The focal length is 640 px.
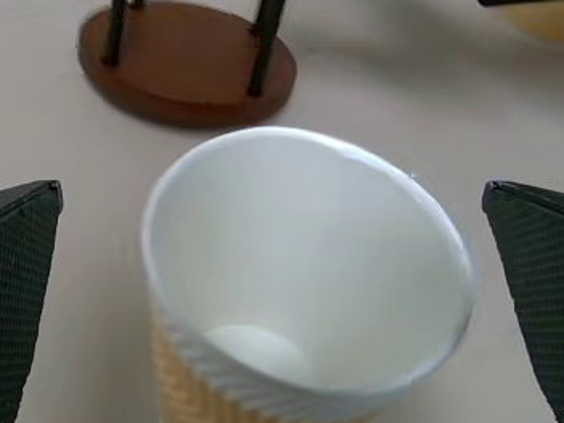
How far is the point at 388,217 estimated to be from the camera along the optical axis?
16.9 cm

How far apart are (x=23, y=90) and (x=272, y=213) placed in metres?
0.157

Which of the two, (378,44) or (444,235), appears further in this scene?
(378,44)

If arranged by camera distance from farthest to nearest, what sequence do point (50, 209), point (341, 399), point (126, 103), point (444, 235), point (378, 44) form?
point (378, 44)
point (126, 103)
point (444, 235)
point (341, 399)
point (50, 209)

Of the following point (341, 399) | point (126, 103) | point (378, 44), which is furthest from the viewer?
point (378, 44)

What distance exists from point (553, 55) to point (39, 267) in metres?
0.358

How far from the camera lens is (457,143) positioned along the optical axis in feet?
1.003

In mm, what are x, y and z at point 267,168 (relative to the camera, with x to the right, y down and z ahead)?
(-4, -12, 169)

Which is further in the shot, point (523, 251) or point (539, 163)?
point (539, 163)

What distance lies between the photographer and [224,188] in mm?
166

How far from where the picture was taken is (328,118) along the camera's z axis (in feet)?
0.982

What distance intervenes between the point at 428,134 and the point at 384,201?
148 millimetres

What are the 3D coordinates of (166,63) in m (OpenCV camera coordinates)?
(-0.053, -0.068, 0.286)

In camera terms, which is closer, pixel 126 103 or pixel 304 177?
pixel 304 177

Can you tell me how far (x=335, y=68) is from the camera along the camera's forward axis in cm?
32.7

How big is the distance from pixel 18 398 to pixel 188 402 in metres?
0.066

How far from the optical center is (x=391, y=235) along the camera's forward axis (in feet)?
0.557

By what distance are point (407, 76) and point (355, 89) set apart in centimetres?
3.4

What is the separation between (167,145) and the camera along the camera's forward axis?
0.878 feet

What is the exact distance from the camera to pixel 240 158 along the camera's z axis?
0.537 ft

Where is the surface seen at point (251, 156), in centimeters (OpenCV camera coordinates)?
(-0.8, -1.4, 16.5)

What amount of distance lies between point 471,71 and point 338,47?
2.88 inches

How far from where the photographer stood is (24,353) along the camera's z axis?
8.6 cm
